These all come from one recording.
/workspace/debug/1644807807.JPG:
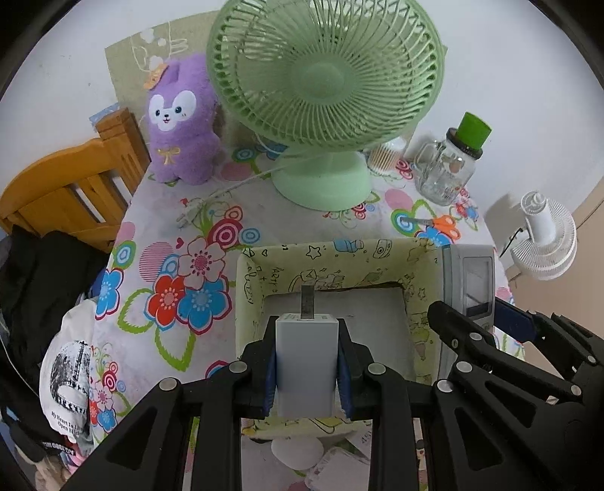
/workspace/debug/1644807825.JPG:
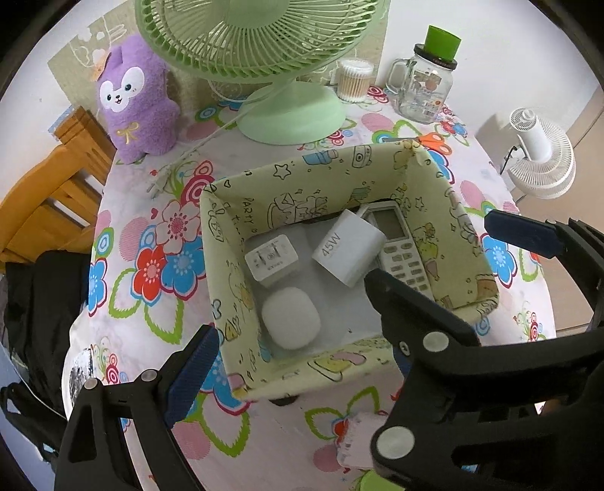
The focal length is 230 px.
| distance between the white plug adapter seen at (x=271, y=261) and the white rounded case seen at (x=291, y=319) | 2.1 inches |
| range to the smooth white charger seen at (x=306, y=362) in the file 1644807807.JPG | 3.4 inches |
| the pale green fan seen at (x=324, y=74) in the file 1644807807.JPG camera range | 5.2 inches |
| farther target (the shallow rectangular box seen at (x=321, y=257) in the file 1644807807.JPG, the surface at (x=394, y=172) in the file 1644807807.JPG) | the surface at (x=394, y=172) in the file 1644807807.JPG |
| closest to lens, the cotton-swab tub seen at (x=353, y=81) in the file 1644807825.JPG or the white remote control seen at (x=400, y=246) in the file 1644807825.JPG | the white remote control |
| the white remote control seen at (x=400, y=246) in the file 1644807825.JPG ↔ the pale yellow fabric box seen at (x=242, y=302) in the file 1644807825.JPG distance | 6.1 inches |
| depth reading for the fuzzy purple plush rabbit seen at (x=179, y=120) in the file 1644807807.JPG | 10.1 inches |
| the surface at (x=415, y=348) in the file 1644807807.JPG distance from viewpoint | 9.1 inches |
